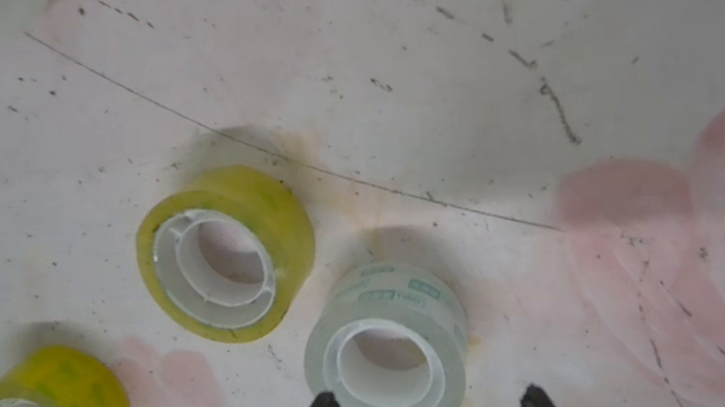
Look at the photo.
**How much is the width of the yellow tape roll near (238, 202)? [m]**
Probably around 0.049m.

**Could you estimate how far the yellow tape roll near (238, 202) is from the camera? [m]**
Its depth is about 0.120m.

